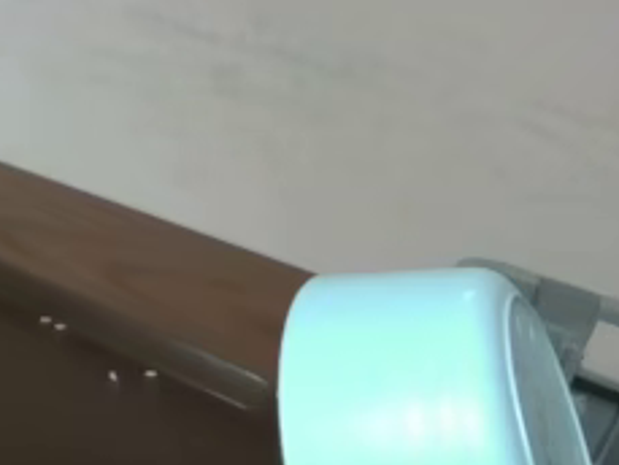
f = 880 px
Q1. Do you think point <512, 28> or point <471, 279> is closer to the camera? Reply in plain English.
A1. I'd say point <471, 279>.

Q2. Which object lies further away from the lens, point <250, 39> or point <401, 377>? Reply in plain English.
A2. Point <250, 39> is further away.

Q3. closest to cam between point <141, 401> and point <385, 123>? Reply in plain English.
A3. Closer: point <141, 401>

